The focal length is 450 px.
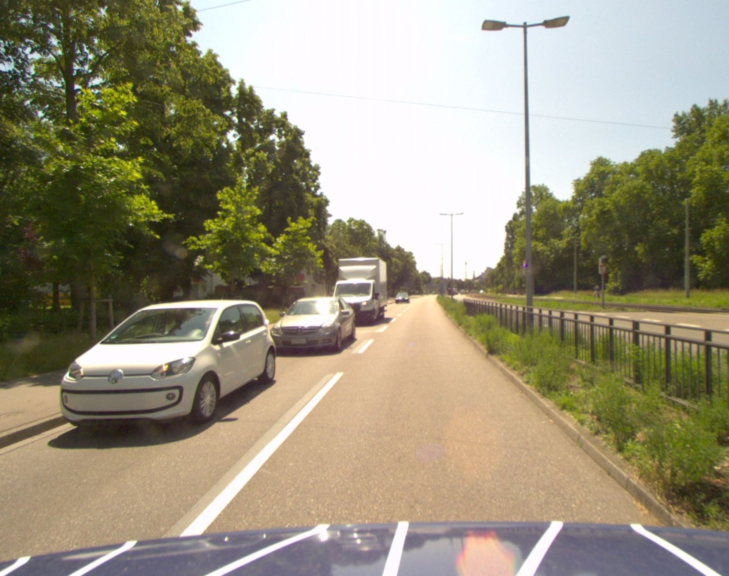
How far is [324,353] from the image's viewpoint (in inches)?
461

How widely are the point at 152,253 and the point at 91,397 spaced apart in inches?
812

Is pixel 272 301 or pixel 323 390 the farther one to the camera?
pixel 272 301

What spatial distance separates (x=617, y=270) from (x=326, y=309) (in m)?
65.5

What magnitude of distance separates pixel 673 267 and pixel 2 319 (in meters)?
77.0

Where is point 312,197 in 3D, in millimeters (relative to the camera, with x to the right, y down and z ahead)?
(-4421, -7993, 40998)

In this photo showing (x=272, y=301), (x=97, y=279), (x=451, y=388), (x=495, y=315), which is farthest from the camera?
(x=272, y=301)

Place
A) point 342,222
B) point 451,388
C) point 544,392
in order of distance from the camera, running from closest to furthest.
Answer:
point 544,392
point 451,388
point 342,222

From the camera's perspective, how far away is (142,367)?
5.45 m

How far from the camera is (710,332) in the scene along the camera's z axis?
1520 centimetres

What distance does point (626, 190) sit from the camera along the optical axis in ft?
197

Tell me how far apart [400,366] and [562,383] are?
4.54m

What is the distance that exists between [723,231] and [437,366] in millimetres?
53963

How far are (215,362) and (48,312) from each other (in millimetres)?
13597

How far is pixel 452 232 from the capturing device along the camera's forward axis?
42385mm

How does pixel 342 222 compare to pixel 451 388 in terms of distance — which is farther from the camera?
pixel 342 222

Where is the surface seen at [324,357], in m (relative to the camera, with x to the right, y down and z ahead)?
(-0.95, 1.79, 11.74)

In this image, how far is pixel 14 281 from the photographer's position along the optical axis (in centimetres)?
1627

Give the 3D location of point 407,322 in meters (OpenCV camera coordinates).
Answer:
(2.28, 1.78, 22.93)

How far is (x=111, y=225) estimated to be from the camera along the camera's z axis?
11.1 meters

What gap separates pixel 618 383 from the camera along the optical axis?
6.47 m

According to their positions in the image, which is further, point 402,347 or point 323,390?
point 402,347

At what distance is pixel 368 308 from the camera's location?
2069 centimetres
